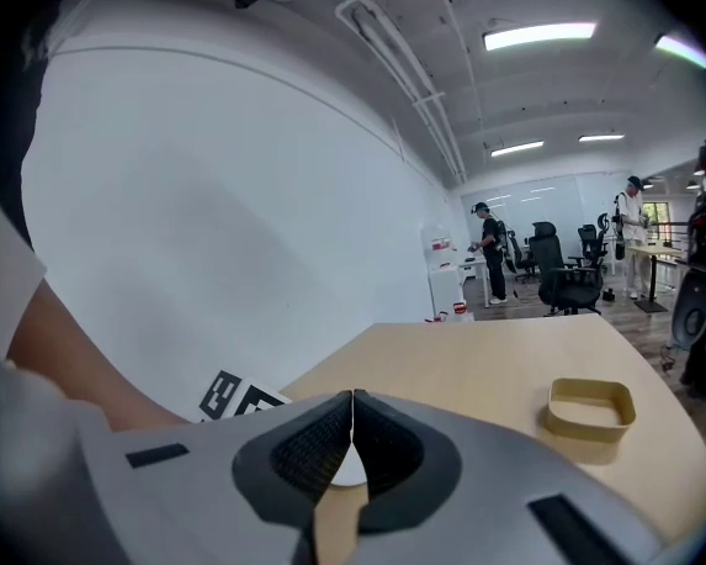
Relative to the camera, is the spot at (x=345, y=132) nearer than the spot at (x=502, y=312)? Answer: yes
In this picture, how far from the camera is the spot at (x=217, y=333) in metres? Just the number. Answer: 0.41
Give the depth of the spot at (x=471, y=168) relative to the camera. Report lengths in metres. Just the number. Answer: 3.46
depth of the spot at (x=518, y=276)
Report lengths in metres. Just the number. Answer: 3.19
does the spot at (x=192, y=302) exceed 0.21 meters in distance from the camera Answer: yes
